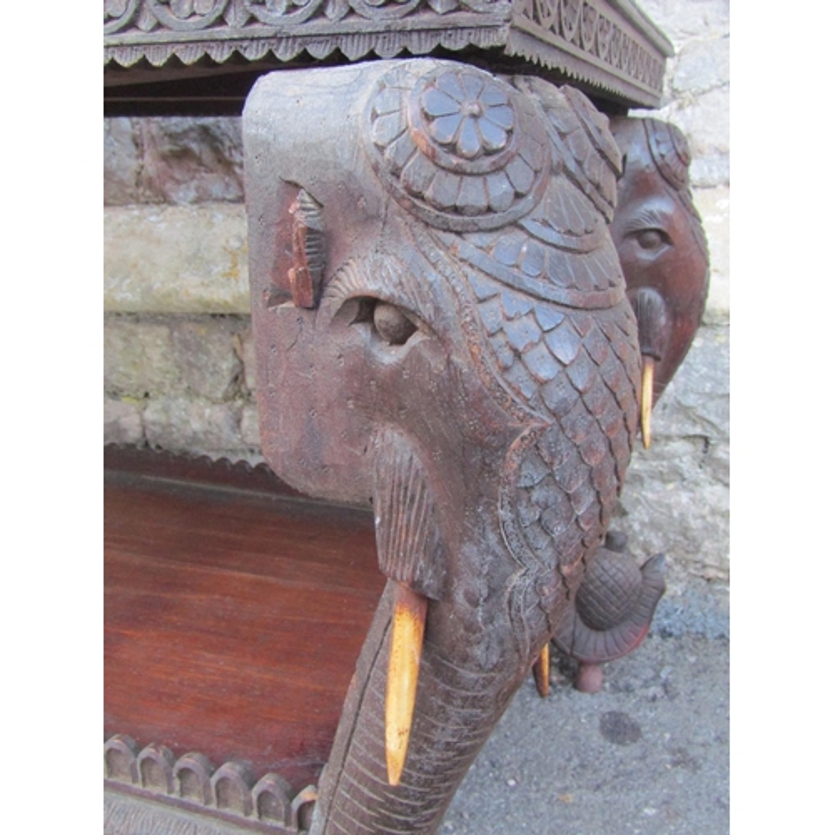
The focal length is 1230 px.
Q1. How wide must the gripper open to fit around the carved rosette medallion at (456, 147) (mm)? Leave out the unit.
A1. 87

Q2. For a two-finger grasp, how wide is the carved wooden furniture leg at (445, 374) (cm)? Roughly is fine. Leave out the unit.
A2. 17

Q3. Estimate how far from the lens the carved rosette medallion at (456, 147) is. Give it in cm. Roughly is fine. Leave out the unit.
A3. 54

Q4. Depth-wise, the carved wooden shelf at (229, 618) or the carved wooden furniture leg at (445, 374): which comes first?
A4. carved wooden furniture leg

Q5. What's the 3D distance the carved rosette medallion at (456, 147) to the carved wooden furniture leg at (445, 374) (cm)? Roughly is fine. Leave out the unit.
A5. 10

